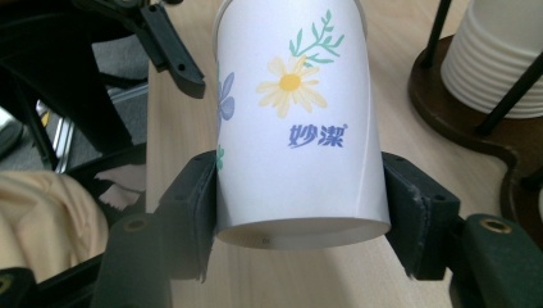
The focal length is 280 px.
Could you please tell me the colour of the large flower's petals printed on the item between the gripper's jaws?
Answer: The petals are yellow.
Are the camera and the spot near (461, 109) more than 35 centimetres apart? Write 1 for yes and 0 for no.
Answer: 0
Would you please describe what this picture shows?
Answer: A dark gripper is positioned around a white paper cup with a floral print above a light wooden surface, with a dark brown stand holding white ribbed items to the right.
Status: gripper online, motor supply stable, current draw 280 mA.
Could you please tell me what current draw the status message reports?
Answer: 280 mA
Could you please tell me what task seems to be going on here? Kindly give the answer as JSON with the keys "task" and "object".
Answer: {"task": "gripping or handling a cup", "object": "upside-down paper cup"}
